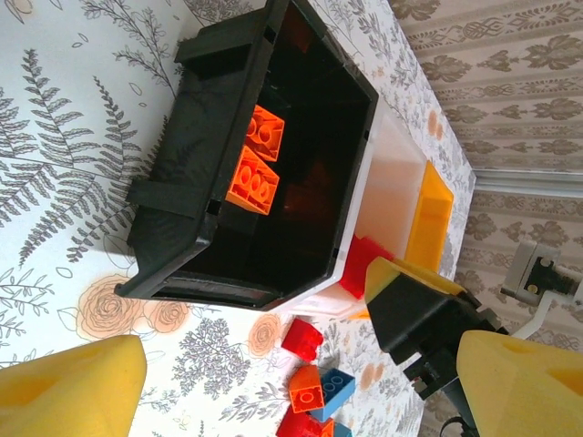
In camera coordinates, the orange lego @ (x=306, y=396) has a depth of 14 inches.
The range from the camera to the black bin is 10 inches.
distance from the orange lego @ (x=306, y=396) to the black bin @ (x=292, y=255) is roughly 7 inches
